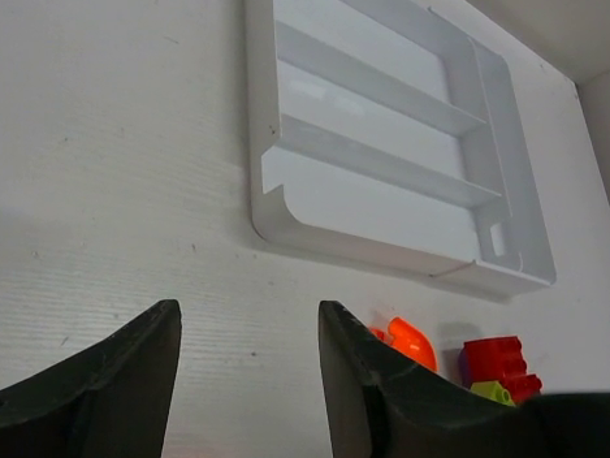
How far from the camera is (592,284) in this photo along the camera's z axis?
2.114 feet

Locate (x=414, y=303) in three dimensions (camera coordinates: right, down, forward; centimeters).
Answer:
(8.7, 6.1, 41.3)

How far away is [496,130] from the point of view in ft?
1.84

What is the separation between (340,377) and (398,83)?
38.1 centimetres

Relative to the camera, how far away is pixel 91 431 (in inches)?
2.83

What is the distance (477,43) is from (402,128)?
0.512ft

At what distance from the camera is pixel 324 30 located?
45.5cm

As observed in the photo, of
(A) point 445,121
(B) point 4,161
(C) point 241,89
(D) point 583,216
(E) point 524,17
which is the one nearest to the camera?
(B) point 4,161

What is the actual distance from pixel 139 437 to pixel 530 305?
19.98 inches

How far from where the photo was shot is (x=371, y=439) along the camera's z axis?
7.8cm

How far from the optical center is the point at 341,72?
427 millimetres

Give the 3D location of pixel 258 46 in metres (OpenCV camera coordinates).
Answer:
(-0.034, -0.131, 0.369)

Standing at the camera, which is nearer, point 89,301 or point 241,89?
point 89,301

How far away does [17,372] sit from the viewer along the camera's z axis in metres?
0.22

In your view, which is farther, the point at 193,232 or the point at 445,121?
the point at 445,121

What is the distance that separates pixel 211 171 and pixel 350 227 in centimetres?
11.9

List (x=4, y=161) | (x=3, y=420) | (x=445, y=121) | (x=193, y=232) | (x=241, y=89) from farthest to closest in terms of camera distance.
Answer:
(x=445, y=121)
(x=241, y=89)
(x=193, y=232)
(x=4, y=161)
(x=3, y=420)

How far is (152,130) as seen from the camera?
1.018ft

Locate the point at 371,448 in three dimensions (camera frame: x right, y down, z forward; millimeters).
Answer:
(10, 34, 78)

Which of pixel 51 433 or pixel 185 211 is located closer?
pixel 51 433

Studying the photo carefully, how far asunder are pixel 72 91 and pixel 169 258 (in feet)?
0.36

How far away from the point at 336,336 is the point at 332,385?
14 mm

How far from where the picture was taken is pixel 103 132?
0.947 ft
